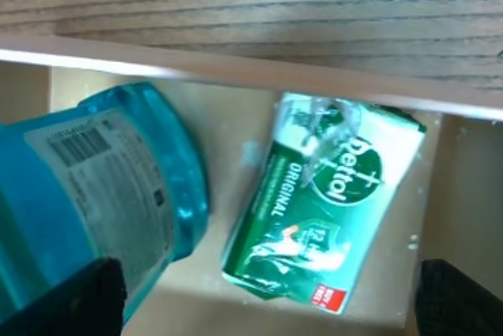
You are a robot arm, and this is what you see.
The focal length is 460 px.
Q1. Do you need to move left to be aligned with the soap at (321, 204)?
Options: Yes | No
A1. No

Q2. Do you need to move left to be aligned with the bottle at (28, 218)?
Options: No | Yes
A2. Yes

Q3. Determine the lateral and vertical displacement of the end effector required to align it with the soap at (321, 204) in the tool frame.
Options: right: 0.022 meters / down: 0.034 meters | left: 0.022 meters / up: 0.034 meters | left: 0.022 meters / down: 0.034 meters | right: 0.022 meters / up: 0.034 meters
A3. right: 0.022 meters / down: 0.034 meters

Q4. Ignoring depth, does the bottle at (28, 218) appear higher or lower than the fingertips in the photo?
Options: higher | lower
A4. higher

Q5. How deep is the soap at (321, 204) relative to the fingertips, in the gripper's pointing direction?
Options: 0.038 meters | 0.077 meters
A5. 0.077 meters

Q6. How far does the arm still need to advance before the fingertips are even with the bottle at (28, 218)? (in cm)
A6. 1.2 centimeters

